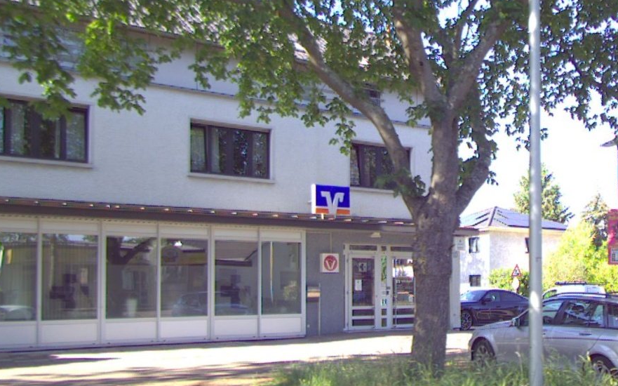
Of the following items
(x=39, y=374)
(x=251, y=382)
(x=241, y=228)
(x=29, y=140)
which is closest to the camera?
(x=251, y=382)

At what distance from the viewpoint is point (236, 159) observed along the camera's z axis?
2275 centimetres

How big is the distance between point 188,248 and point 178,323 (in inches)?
386

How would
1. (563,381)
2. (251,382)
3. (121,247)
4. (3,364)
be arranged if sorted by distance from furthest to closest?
(121,247) → (3,364) → (251,382) → (563,381)

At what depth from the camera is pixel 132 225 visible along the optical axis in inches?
662

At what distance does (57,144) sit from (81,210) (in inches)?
88.1

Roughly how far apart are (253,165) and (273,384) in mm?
10199

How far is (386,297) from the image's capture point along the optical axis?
2047 cm

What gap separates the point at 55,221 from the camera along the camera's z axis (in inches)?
634

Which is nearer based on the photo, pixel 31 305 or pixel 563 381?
pixel 563 381

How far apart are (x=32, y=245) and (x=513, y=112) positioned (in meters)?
10.5

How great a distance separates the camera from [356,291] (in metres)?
24.2

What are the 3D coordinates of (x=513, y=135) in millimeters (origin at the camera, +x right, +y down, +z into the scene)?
(4140, -1144, 13735)

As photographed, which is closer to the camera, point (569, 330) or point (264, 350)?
point (569, 330)

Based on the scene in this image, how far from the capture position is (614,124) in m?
12.4

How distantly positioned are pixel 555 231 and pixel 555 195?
906 inches

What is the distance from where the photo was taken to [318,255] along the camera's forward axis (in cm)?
1920

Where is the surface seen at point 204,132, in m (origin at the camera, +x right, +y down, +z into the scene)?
(-2.63, -1.47, 18.63)

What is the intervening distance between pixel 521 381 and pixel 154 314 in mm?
11477

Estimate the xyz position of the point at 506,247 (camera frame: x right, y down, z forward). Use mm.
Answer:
(14748, 3827, 50221)

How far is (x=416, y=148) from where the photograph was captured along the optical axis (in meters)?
21.2

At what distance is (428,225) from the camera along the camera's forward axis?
27.8ft

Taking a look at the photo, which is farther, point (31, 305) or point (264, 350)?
point (31, 305)
